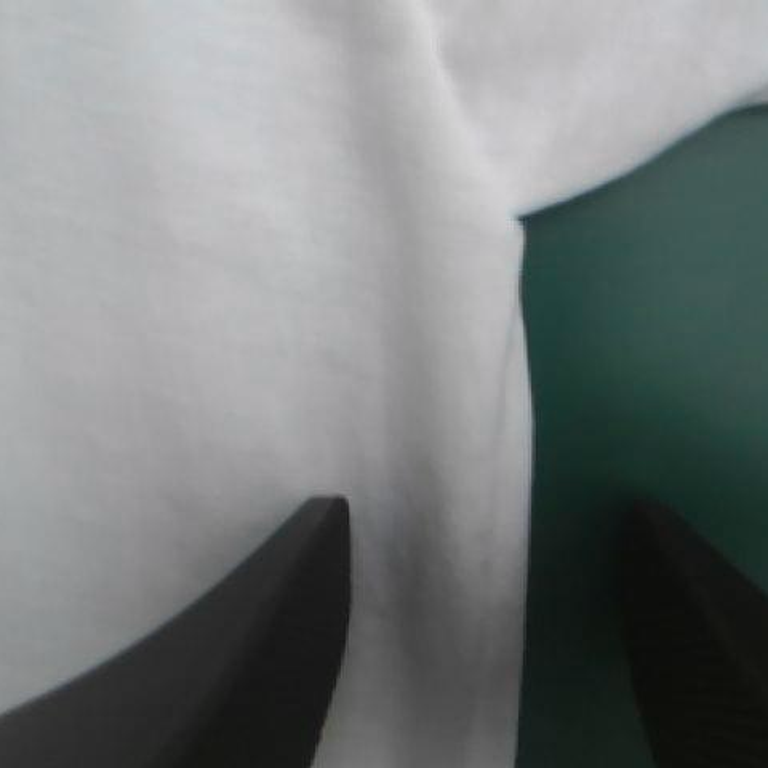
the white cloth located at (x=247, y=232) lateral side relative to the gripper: left
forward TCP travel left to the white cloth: 1.6 cm
